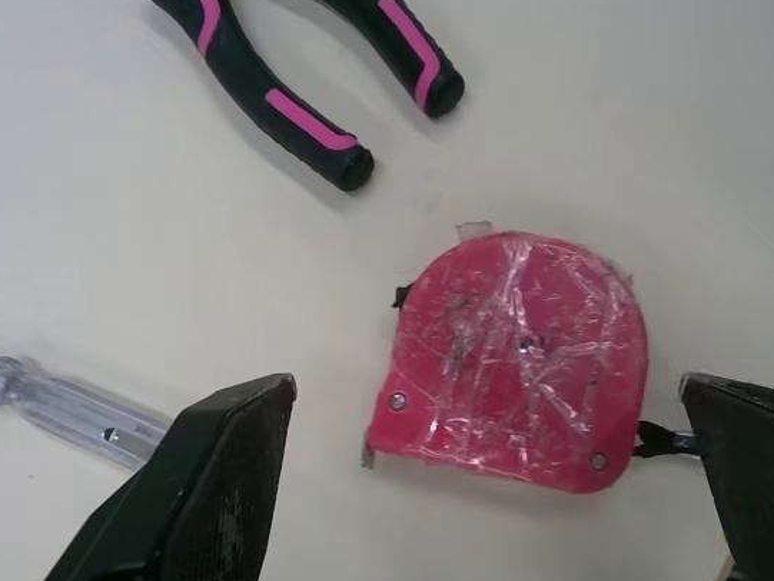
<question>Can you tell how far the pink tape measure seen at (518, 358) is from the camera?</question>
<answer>roughly 12.7 cm</answer>
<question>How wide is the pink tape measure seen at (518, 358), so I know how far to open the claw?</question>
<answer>roughly 5.7 cm</answer>
